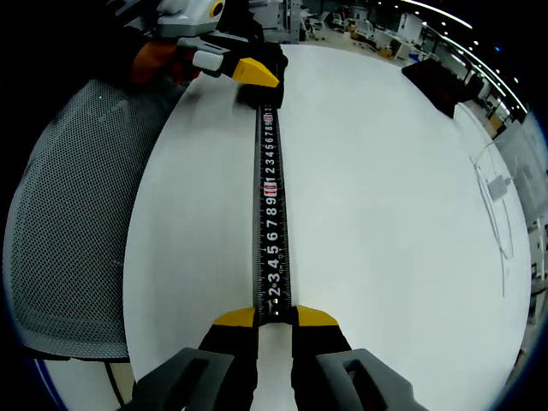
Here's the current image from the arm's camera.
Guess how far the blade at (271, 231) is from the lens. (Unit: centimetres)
12.4
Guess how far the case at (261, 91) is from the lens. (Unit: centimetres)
18.9
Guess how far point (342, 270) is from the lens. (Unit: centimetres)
13.4
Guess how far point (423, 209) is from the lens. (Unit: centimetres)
14.9
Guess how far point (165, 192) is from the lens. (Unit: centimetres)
16.3
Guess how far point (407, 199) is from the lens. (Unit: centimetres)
15.3
